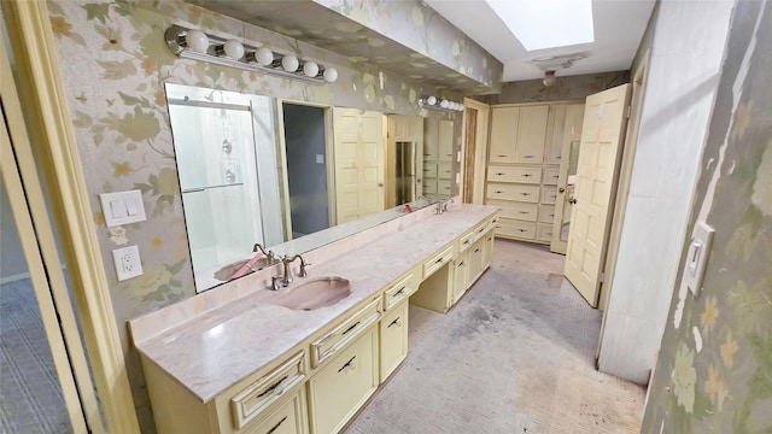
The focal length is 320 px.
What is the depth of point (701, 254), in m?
0.700
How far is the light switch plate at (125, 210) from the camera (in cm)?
116.3
